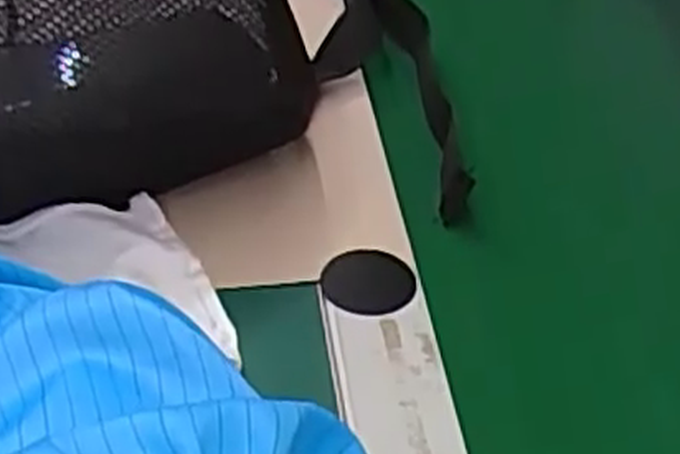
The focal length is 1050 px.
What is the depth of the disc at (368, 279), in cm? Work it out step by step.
Endpoints: (319, 284), (417, 284)
Actual size: about 3.9 cm
Apparent size = 417 - 319 = 98 px
Depth = focal length * actual size / apparent size = 1050 * 3.9 / 98 = 41.8 cm
